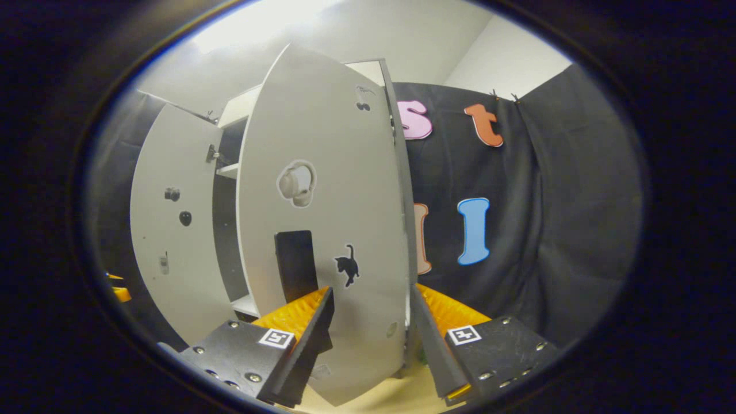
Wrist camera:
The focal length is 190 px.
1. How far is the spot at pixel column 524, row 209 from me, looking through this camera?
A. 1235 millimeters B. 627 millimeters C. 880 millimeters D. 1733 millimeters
B.
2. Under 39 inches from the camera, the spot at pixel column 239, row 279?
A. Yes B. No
A.
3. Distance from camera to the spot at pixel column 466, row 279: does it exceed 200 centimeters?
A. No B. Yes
A.
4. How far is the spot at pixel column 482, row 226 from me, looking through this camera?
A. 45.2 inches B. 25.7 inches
B.
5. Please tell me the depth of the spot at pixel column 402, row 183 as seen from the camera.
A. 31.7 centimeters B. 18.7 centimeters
A.
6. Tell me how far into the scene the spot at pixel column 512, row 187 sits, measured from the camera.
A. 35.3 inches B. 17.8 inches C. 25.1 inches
C.
